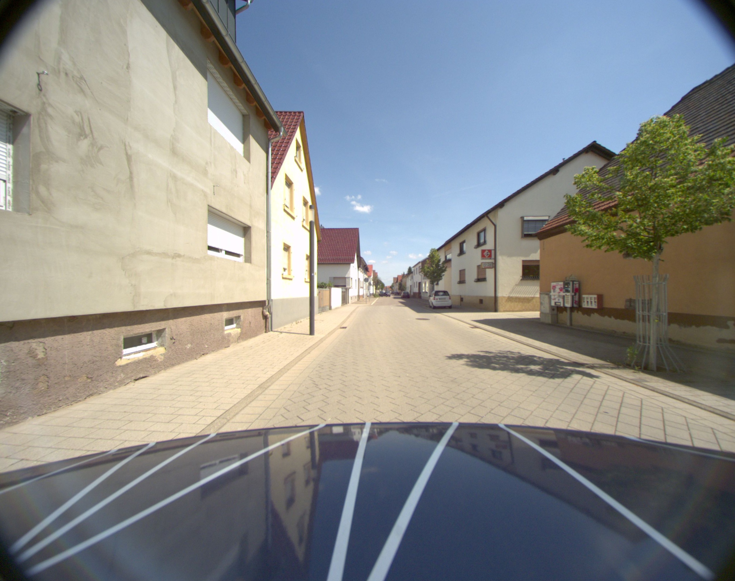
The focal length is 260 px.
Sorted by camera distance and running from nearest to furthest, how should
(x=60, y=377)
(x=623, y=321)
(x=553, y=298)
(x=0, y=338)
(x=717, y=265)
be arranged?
1. (x=0, y=338)
2. (x=60, y=377)
3. (x=717, y=265)
4. (x=623, y=321)
5. (x=553, y=298)

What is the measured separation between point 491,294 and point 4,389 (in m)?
20.0

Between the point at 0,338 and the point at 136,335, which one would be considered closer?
the point at 0,338

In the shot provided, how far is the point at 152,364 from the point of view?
177 inches

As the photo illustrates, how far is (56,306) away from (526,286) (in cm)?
1993

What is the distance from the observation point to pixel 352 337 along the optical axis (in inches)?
370

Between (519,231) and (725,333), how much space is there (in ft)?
40.6

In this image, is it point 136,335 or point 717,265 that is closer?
point 136,335

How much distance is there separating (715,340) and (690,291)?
124 centimetres

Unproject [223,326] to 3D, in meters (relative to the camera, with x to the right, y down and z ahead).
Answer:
(-3.79, 0.88, 6.75)

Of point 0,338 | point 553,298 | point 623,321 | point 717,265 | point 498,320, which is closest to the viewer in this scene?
point 0,338

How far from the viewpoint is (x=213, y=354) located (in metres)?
6.17

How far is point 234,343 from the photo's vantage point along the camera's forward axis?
705cm

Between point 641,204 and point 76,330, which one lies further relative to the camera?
point 641,204

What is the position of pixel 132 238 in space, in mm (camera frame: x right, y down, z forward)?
(-3628, -845, 3960)

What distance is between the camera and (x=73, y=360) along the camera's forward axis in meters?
3.34

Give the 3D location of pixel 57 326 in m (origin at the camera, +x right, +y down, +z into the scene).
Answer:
(-3.69, 0.39, 3.05)

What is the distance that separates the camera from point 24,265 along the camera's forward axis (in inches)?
109

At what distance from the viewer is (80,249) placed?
3287mm

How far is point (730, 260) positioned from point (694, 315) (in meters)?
1.44

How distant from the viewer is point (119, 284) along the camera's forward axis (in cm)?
378

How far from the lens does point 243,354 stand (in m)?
6.66

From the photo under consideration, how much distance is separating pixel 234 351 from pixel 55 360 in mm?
3838
